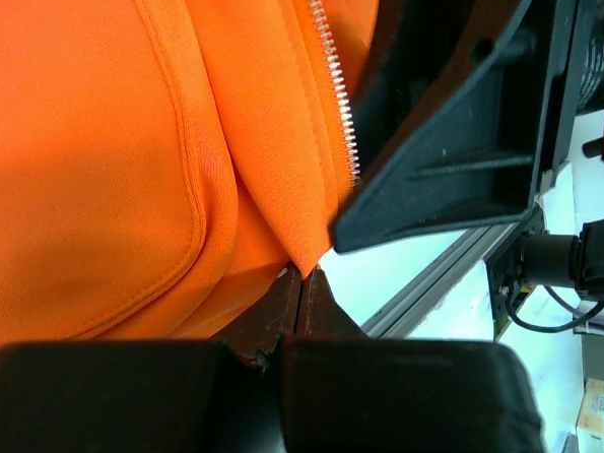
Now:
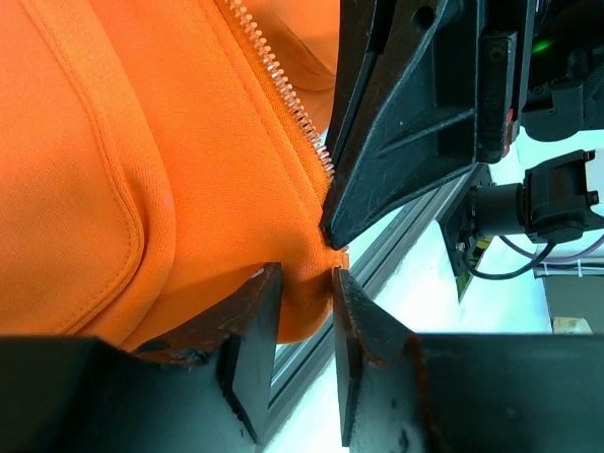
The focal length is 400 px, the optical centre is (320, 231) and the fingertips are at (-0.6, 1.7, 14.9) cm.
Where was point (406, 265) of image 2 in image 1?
[448, 301]
